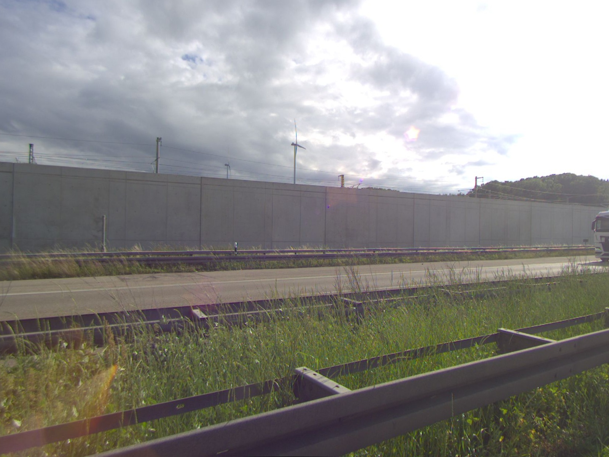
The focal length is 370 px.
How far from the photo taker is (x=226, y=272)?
1557 centimetres

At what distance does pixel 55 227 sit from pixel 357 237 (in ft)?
70.4

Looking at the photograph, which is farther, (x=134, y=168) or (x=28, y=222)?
(x=134, y=168)

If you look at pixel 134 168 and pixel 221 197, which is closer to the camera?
pixel 134 168

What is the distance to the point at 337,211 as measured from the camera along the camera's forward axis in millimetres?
30406

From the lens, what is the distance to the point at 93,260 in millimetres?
15805

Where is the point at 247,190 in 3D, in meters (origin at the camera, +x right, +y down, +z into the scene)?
(-3.99, -2.59, 26.32)

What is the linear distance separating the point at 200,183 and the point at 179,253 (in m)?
7.72

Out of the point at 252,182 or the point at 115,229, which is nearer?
the point at 115,229

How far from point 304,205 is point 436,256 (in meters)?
10.3

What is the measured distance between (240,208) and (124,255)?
10.3 metres

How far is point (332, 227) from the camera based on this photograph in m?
30.2

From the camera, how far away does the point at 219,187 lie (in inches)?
989

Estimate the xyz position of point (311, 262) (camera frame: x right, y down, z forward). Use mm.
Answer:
(387, 1875, 21509)

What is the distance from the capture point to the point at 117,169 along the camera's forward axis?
2175 centimetres

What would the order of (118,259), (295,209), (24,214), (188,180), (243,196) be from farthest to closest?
(295,209) → (243,196) → (188,180) → (24,214) → (118,259)

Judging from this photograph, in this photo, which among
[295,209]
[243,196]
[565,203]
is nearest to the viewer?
[243,196]

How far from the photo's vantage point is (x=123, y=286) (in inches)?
427

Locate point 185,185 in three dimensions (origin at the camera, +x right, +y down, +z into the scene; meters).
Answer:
(-7.67, -2.67, 23.90)

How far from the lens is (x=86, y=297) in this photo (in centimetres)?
884

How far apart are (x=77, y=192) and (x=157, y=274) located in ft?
31.9

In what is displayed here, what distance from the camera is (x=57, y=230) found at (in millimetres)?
20168

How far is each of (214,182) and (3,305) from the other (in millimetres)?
17804
